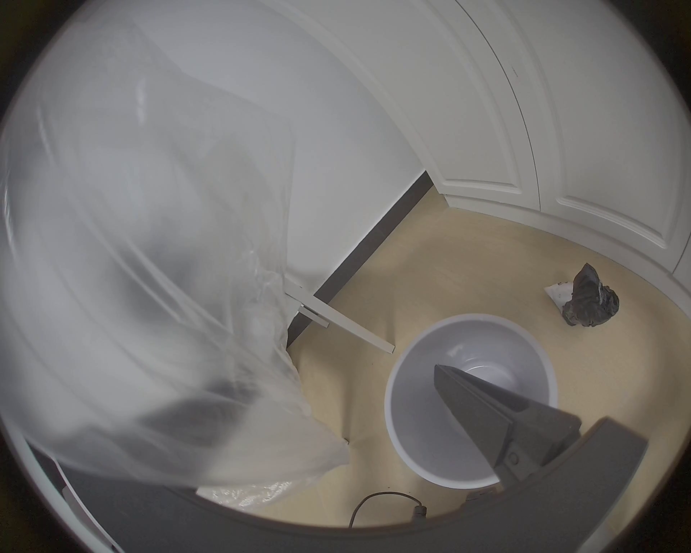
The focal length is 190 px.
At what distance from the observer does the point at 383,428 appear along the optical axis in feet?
1.375

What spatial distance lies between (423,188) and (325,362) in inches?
37.13

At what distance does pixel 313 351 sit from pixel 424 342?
25.69 inches

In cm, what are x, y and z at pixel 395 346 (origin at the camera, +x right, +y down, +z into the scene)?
(15.8, 21.7, 55.5)

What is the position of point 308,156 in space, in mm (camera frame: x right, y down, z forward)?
(-142, -464, 632)

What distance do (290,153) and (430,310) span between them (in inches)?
29.09

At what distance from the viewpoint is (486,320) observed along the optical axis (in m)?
0.211

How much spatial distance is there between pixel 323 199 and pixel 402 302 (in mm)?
507

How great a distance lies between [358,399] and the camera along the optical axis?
20.60 inches

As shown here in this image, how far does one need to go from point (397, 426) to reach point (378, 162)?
2.888ft

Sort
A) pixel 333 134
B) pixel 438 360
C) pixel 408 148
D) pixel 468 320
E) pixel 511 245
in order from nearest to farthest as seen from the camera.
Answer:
pixel 468 320, pixel 438 360, pixel 511 245, pixel 333 134, pixel 408 148

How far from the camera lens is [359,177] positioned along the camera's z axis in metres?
0.731

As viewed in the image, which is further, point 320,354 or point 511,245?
point 320,354

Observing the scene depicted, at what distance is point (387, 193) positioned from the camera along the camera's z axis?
804mm

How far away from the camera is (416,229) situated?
2.580 ft

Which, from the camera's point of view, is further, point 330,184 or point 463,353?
point 330,184

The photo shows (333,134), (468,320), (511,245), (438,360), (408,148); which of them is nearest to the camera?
(468,320)

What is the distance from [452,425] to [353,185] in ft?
2.812

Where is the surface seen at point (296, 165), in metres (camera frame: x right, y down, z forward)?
(-0.186, -0.426, 0.632)

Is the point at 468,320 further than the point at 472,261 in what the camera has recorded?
No

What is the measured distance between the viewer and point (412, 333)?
539mm

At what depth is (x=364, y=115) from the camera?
2.025 feet

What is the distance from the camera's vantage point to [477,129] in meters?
0.303
